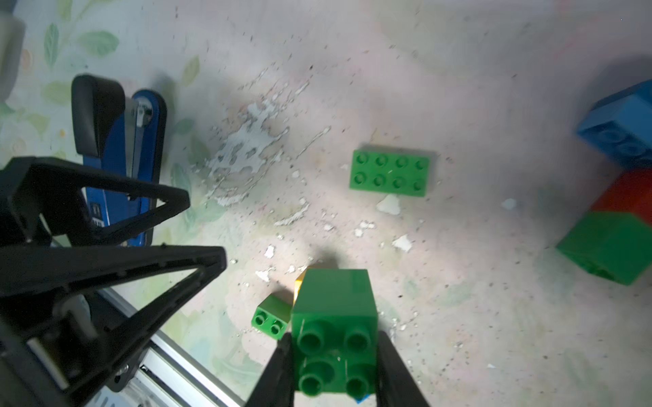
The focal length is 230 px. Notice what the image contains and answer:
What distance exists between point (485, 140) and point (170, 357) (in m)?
0.386

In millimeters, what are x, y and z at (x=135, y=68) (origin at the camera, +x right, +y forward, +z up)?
(-216, 256, 149)

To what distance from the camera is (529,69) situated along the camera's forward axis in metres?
0.196

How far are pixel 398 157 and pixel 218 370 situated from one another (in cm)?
27.6

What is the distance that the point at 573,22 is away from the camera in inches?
7.47

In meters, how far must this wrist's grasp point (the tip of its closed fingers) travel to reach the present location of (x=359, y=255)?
0.130

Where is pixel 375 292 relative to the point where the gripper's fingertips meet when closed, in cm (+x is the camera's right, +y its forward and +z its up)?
(4.3, 12.5, -2.2)

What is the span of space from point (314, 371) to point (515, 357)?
222 millimetres

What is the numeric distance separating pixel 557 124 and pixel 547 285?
0.422 ft

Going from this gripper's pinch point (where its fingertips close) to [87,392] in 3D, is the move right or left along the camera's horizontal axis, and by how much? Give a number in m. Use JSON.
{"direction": "left", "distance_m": 0.093}

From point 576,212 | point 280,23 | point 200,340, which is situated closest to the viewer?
point 576,212

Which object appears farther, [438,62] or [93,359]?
[438,62]

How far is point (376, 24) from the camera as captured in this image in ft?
0.704

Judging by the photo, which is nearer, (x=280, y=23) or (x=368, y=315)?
(x=368, y=315)

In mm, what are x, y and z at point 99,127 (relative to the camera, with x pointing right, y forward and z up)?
(-199, 198, 67)

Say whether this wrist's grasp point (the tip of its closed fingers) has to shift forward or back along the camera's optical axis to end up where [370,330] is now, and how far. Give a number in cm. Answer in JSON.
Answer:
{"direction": "back", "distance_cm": 1.7}

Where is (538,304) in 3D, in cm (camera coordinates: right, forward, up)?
(18.1, 19.8, -7.6)

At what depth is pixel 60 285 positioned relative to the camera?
73 millimetres

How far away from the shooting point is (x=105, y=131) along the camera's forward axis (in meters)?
0.203

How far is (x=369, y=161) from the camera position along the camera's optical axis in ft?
0.645

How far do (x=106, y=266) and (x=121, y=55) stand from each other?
0.983 feet

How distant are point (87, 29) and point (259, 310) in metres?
0.357

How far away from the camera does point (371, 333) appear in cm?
7.8

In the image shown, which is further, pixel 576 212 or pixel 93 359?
pixel 576 212

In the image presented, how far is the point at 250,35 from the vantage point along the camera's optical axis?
0.768ft

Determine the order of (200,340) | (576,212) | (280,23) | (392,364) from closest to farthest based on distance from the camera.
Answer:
(392,364) < (576,212) < (280,23) < (200,340)

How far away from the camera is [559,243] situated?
0.637ft
